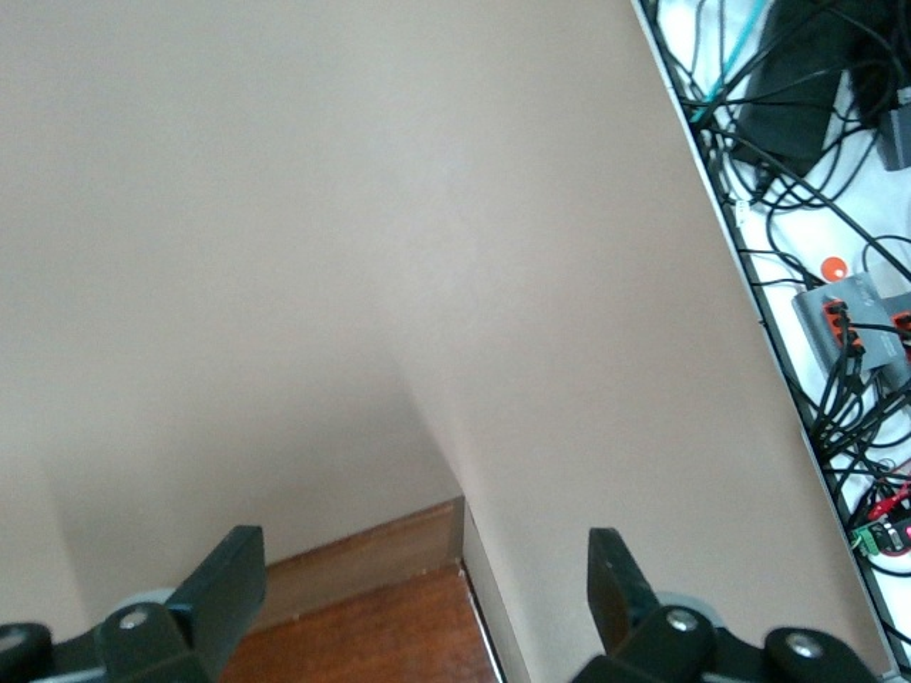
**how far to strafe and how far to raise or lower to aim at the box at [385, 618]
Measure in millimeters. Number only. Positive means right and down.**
[-38, 127]

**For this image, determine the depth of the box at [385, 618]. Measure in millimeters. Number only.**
351

